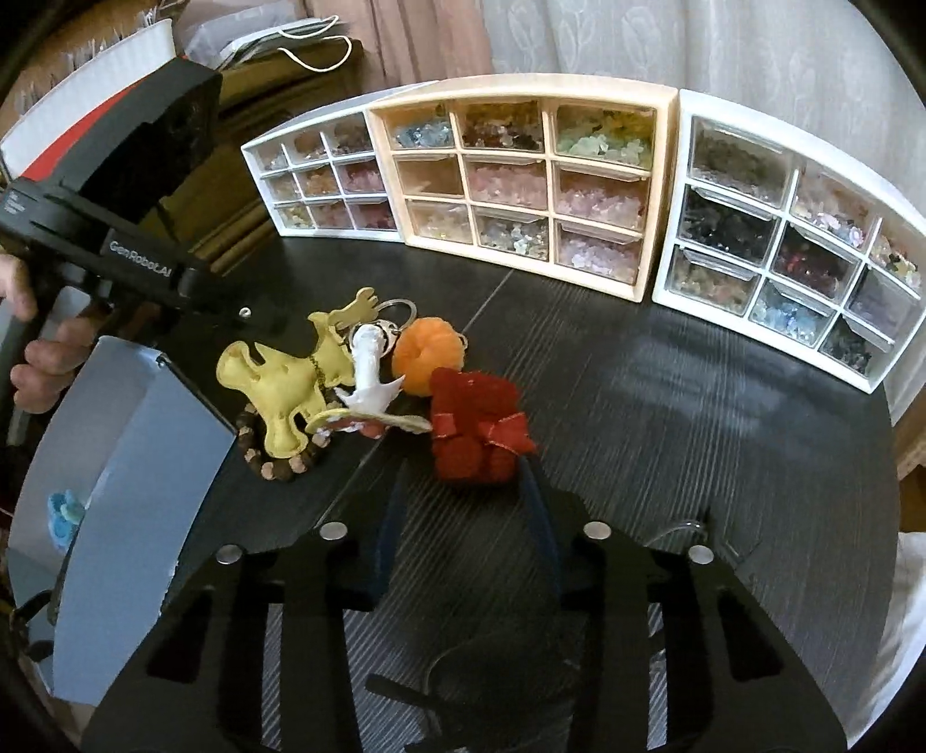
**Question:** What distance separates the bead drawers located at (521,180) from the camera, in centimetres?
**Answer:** Around 17.9 centimetres.

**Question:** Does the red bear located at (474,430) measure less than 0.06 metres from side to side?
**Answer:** Yep.

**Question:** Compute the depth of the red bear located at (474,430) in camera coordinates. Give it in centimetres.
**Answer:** Maybe 12.3 centimetres.

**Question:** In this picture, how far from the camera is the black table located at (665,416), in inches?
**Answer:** Estimated at 5.6 inches.

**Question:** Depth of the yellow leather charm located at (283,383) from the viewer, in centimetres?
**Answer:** Looks like 15.1 centimetres.

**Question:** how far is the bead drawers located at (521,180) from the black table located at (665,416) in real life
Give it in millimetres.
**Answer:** Roughly 146 millimetres.

